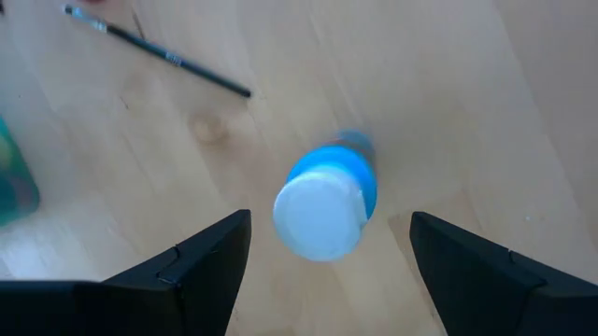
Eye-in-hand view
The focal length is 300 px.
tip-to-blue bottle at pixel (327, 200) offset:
3 millimetres to the left, 18 millimetres up, 17 millimetres back
